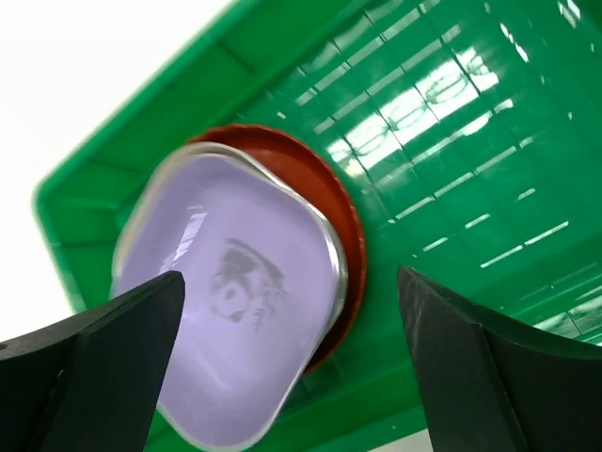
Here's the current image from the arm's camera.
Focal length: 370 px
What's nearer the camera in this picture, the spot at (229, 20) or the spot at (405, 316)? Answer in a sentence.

It looks like the spot at (405, 316) is nearer.

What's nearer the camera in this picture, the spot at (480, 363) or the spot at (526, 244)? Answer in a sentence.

It looks like the spot at (480, 363) is nearer.

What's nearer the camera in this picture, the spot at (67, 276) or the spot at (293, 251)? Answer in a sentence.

It looks like the spot at (293, 251) is nearer.

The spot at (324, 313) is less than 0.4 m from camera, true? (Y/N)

Y

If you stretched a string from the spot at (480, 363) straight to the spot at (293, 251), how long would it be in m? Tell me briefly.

Roughly 0.147 m.

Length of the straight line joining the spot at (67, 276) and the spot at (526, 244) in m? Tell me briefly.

roughly 0.299 m

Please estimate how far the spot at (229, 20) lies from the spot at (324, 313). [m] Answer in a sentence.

I get 0.174 m.

